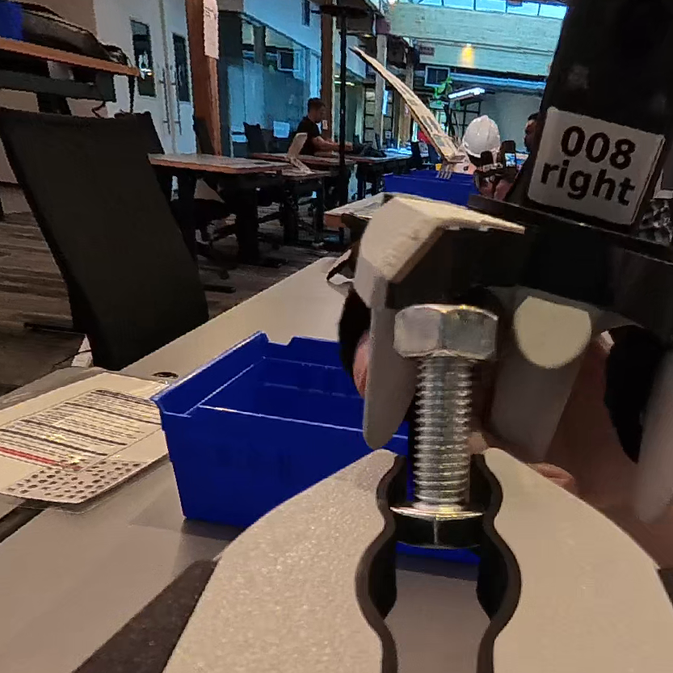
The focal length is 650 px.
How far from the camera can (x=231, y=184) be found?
4.785 meters

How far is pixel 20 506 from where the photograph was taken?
540 mm

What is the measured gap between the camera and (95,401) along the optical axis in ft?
2.476

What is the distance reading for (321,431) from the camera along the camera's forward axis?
455 millimetres

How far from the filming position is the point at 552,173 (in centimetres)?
23.3

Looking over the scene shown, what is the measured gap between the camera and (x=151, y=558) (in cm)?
46.9

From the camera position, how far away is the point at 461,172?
2451mm

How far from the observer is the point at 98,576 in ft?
1.463
